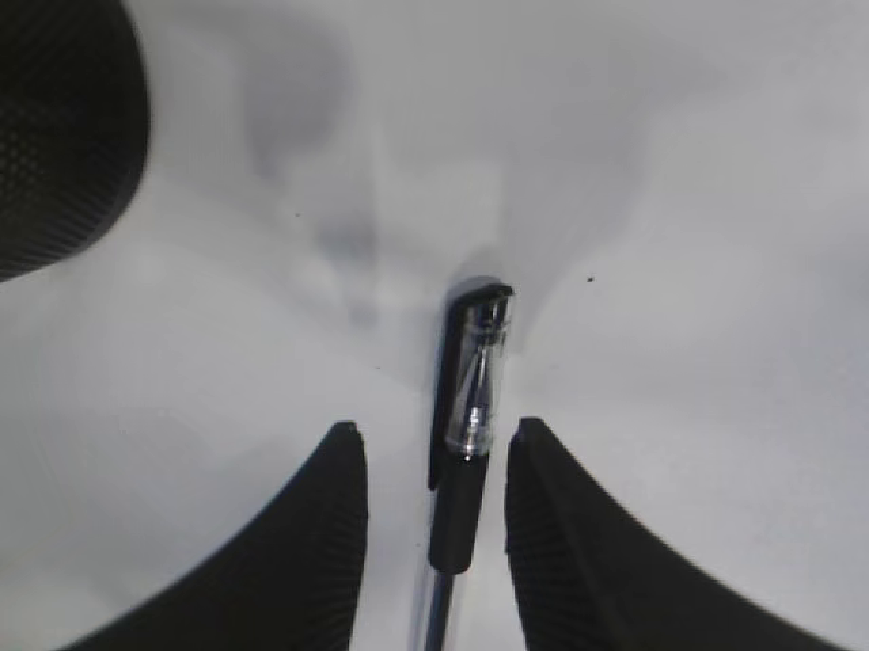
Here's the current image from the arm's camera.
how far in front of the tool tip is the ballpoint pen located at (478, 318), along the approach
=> Still 2.1 cm.
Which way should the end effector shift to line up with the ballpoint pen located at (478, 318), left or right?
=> It's right for the ballpoint pen located at (478, 318).
